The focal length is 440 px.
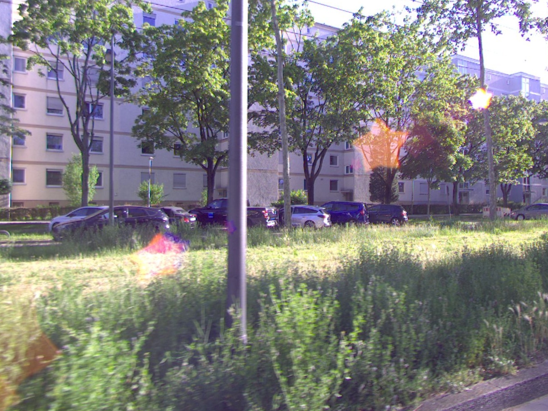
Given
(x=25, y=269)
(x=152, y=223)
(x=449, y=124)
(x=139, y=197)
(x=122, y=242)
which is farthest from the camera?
(x=139, y=197)

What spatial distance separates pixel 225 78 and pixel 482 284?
3762mm

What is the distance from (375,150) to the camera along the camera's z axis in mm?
46442

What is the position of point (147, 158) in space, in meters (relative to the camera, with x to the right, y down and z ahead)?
(-11.20, -4.05, 39.44)

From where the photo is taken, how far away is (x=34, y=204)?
30.7 meters

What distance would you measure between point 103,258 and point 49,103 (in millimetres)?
30515

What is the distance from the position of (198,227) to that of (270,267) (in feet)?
29.0

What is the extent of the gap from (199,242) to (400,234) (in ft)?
24.4

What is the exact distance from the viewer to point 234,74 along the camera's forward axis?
3.06 meters

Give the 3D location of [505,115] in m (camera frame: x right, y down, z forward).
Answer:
(21.19, -7.93, 39.17)

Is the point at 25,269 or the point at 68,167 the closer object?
the point at 25,269

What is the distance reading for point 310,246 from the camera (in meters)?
12.7

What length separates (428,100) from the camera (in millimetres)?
34493

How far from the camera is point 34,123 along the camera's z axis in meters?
35.2

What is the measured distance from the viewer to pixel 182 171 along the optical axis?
135ft

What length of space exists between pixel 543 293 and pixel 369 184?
141 ft

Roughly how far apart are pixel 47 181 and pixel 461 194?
162 ft

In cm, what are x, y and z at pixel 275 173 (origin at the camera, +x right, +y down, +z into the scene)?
(16, -302, 4388)

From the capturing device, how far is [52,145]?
118 ft

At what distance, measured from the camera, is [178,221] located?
14.5 metres

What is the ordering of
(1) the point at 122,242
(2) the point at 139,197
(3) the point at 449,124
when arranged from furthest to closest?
(2) the point at 139,197 → (3) the point at 449,124 → (1) the point at 122,242

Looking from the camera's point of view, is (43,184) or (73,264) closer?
(73,264)

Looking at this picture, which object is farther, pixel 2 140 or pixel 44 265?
pixel 2 140
